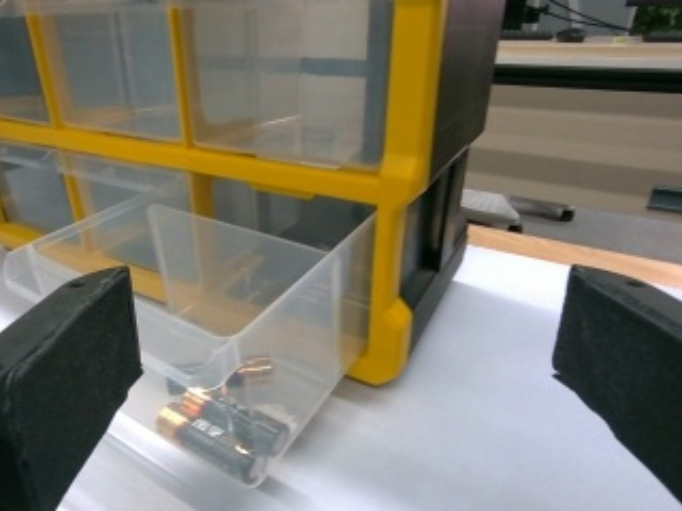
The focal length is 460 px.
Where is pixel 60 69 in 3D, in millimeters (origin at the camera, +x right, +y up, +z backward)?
(-179, 119, -281)

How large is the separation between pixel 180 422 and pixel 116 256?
9.7 cm

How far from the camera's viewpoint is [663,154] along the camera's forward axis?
1245 mm

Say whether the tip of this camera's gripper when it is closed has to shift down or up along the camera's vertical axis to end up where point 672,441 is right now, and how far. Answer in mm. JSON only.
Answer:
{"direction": "down", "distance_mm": 22}

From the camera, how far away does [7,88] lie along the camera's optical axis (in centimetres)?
31.2

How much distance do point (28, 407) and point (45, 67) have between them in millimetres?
302

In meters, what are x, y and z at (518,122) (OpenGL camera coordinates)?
(0.509, 0.384, -1.373)

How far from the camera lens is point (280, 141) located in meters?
0.23

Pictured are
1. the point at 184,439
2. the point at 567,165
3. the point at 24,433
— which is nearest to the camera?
the point at 24,433

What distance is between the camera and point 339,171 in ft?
0.72

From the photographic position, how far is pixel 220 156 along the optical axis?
24.6cm

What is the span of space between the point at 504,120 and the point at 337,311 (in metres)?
1.34

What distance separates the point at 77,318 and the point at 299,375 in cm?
12.5

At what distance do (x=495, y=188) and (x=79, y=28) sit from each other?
138.3 centimetres

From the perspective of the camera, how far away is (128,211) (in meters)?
0.23

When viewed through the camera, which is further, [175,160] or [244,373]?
[175,160]

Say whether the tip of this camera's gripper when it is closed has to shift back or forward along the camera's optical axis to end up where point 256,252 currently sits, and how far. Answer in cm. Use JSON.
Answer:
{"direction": "forward", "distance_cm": 9.9}

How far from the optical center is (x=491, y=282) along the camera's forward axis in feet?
1.21

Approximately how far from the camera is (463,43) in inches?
8.49

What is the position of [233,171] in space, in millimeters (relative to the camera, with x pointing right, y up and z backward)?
(-58, 45, -243)

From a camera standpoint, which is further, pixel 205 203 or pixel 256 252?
pixel 205 203

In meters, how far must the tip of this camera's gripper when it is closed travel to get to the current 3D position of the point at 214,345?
0.05

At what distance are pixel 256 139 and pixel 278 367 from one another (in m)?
0.12

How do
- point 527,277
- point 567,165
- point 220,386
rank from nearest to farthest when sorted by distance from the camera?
point 220,386, point 527,277, point 567,165

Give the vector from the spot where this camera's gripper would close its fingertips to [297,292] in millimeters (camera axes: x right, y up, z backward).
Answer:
(-16, -7, -51)

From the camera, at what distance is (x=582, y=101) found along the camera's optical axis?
1.28 meters

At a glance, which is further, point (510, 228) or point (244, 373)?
point (510, 228)
